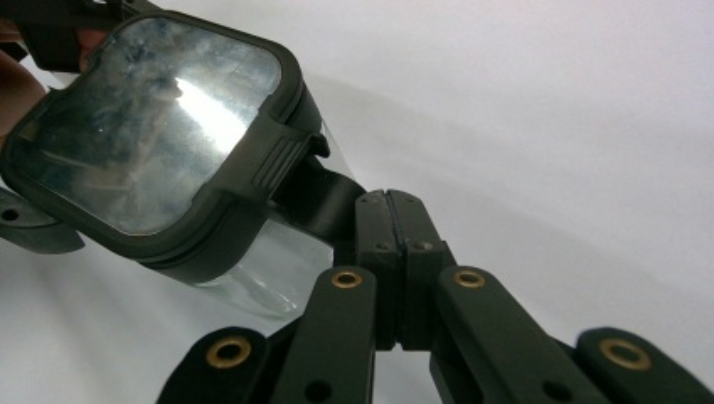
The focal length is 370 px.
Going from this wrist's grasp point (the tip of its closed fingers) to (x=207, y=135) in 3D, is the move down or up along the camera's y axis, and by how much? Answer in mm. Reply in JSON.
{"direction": "up", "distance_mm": 26}

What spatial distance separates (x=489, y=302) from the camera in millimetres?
65

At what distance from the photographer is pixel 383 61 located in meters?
0.233

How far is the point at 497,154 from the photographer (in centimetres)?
17.5

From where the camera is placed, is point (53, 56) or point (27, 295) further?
point (27, 295)

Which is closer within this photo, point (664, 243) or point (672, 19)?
point (664, 243)

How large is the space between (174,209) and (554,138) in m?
0.162

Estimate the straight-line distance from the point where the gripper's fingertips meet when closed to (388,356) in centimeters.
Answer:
6.2

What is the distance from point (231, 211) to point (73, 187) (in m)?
0.049

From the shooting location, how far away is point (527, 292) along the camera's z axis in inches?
5.53

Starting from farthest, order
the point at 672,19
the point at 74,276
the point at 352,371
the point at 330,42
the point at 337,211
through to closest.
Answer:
the point at 330,42, the point at 74,276, the point at 672,19, the point at 337,211, the point at 352,371

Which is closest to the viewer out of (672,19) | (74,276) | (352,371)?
(352,371)

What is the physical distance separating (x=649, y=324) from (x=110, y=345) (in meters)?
0.236

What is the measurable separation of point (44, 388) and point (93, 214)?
0.145 m

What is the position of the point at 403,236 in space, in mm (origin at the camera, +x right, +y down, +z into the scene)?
(11, 8, 82)

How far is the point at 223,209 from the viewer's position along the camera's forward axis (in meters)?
0.102

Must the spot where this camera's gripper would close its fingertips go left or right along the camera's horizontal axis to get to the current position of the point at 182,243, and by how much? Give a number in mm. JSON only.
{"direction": "left", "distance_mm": 56}

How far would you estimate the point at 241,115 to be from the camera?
0.353 feet

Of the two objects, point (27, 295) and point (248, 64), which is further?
point (27, 295)

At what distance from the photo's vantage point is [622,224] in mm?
142

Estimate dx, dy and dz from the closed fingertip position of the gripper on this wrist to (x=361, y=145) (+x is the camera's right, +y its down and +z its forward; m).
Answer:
(-0.006, -0.037, 0.090)

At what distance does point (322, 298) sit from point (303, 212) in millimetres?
35

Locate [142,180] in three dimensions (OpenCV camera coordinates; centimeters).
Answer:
(-6.3, -0.6, 10.7)

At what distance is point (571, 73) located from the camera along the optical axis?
185mm

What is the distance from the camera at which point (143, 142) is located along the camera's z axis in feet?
0.359

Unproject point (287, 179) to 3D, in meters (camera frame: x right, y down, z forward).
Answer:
(-0.020, -0.007, 0.107)

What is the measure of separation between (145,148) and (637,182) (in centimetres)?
18.2
